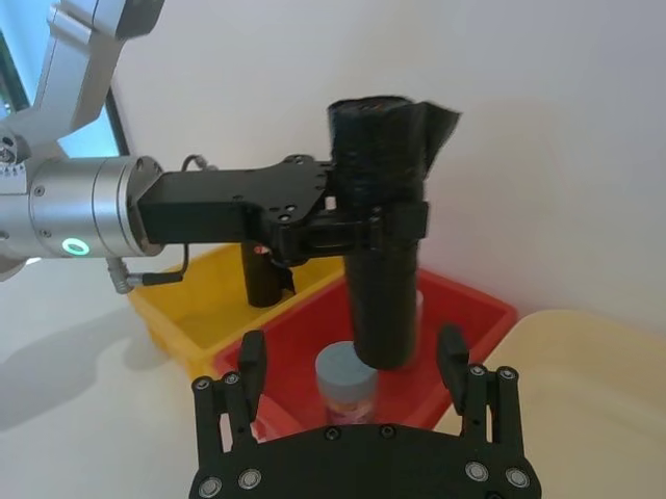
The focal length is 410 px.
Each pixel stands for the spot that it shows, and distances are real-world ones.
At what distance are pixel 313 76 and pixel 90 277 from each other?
44.0cm

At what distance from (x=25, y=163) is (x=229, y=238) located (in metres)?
0.101

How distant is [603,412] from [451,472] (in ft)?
1.179

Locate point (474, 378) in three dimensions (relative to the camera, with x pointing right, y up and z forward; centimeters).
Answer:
(5.0, -4.7, 14.7)

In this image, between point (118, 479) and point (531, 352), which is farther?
point (531, 352)

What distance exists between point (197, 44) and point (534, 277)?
1.856 ft

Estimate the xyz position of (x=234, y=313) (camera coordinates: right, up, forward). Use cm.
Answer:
(-12.9, -8.2, 52.5)

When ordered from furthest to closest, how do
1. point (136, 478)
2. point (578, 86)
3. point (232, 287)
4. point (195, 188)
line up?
point (232, 287) → point (136, 478) → point (578, 86) → point (195, 188)

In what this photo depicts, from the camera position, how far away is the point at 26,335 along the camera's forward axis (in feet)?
1.680

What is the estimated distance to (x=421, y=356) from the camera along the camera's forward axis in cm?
43.8

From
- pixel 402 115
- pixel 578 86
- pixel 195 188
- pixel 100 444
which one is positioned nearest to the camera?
pixel 402 115

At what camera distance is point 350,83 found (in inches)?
18.10

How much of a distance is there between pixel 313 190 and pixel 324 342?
285 mm

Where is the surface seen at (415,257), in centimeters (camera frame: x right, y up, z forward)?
(4.3, -0.4, 22.0)

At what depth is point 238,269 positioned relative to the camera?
0.550 meters

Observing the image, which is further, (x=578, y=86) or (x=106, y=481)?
(x=106, y=481)

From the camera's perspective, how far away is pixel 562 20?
310 millimetres

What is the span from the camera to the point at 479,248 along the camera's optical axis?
0.437m

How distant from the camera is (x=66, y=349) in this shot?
0.484 metres

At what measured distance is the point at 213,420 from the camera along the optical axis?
0.137 m

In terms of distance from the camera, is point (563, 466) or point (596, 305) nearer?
point (563, 466)

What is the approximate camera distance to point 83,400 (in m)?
0.422

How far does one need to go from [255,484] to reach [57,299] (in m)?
0.596
